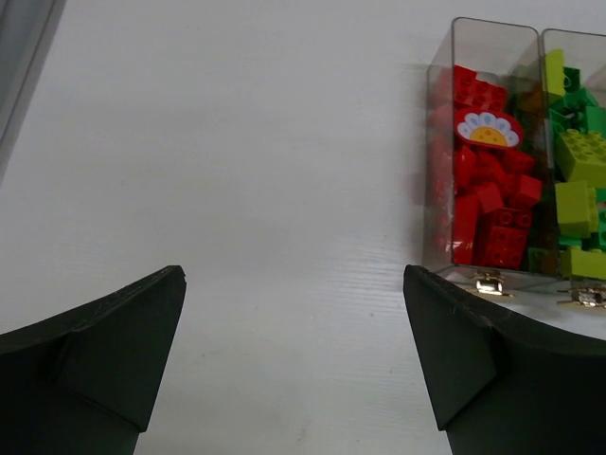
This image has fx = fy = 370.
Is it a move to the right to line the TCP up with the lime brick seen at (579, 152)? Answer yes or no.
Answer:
Yes.
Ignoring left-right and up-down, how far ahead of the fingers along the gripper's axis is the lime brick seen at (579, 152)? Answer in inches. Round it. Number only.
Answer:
6
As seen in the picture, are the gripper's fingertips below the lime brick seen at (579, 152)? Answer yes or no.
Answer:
Yes.
